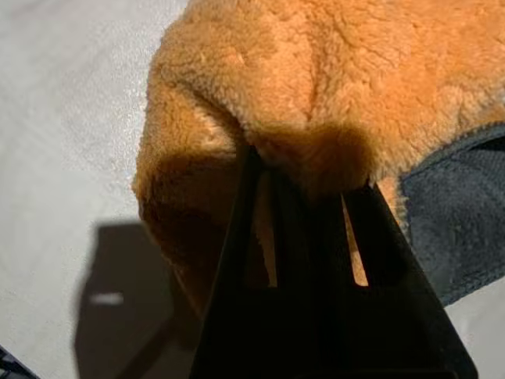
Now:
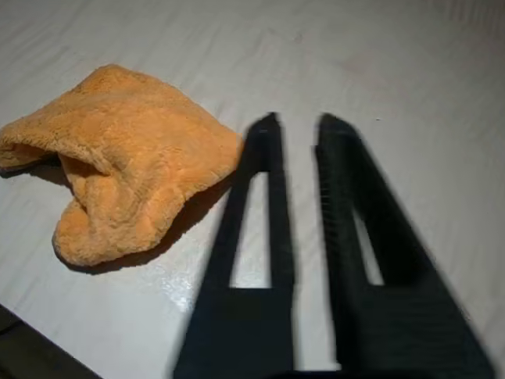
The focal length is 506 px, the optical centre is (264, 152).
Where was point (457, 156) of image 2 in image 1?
out of view
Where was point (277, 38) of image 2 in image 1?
out of view
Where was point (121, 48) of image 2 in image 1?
out of view
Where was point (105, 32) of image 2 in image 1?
out of view
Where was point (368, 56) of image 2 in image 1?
out of view
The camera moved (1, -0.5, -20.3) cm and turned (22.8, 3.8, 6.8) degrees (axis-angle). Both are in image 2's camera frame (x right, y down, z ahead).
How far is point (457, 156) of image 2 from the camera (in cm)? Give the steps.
Match in image 1: out of view, so can't triangulate
Estimated depth ≈ 44.5 cm
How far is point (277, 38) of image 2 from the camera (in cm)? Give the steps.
Match in image 1: out of view, so can't triangulate
Estimated depth ≈ 48.5 cm
